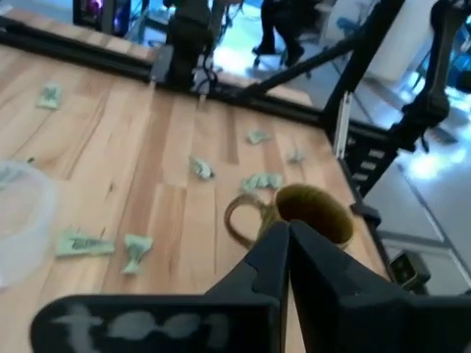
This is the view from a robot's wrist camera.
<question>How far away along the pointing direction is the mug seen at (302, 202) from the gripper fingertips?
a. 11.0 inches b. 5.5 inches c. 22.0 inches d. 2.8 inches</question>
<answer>a</answer>
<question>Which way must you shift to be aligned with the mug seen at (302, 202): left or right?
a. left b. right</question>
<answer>b</answer>
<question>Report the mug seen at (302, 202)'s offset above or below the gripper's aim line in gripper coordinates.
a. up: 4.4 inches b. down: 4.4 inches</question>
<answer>b</answer>
